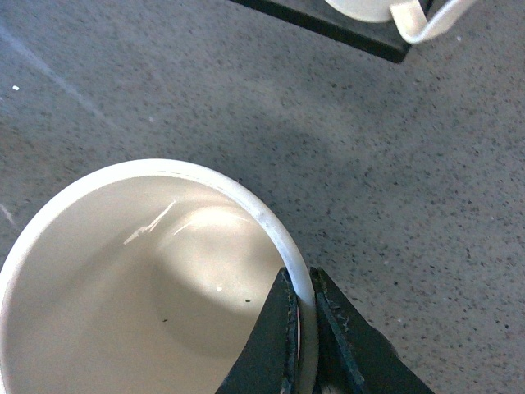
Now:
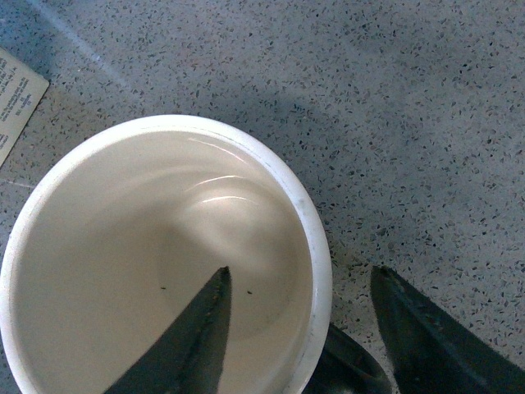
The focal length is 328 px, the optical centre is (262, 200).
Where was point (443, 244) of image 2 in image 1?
hidden
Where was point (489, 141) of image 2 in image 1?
[304, 143]
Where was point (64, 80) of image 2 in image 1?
out of view
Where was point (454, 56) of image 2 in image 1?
[283, 82]
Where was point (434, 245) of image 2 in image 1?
hidden
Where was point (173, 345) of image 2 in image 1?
on the gripper
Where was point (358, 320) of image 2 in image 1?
hidden
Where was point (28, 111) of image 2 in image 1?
out of view
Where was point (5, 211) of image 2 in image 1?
out of view
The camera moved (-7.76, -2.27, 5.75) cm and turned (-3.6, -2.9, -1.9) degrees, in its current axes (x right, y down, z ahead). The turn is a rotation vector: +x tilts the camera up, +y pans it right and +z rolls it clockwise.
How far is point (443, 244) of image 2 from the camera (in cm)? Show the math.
Same point in image 1: hidden, so can't triangulate
Depth by eye ≈ 16.7 cm
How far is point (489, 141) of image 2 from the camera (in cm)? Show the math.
Same point in image 1: (304, 143)
Lens distortion: small
With the camera's turn undone = (304, 143) rotated by (3.6, 2.9, 1.9) degrees = (324, 123)
Parallax in x = 324 - 489 = -165 px
Pixels from centre = 324 - 262 = 62 px
Depth = (focal length * move right - pixels from centre * move ahead) / parallax = (328 * (-7.76) - 62 * 5.75) / (-165) = (-2545.28 - 356.5) / (-165) = -2901.78 / (-165) = 17.6 cm
